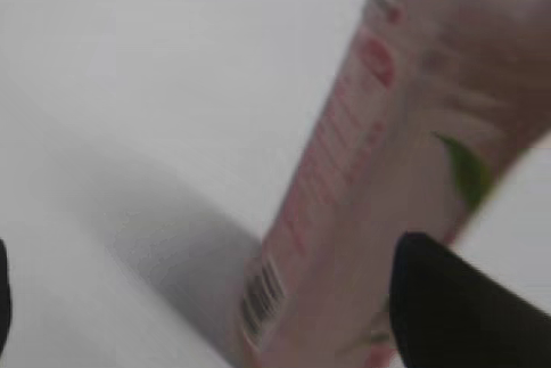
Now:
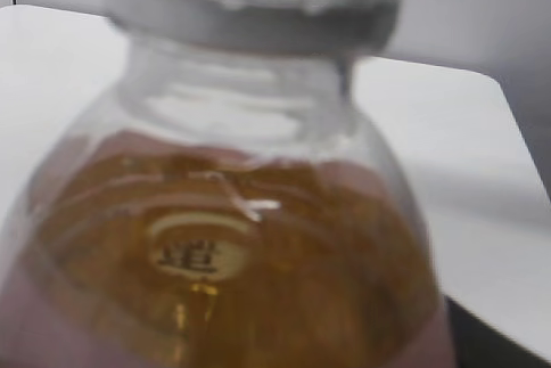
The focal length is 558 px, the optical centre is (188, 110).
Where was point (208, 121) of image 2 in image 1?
hidden
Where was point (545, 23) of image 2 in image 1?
out of view
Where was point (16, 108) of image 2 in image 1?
out of view
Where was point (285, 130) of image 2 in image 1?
hidden
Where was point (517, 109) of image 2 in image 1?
out of view
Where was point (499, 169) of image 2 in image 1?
out of view
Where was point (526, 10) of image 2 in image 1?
out of view
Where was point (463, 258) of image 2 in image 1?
out of view
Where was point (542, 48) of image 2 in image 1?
out of view
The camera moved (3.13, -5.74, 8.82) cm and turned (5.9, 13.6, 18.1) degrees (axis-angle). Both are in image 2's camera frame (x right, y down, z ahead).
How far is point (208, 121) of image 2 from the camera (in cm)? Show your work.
In image 1: hidden, so can't triangulate
Estimated depth ≈ 45.7 cm
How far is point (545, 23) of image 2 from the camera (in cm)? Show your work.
In image 1: out of view, so can't triangulate
Estimated depth ≈ 56.4 cm
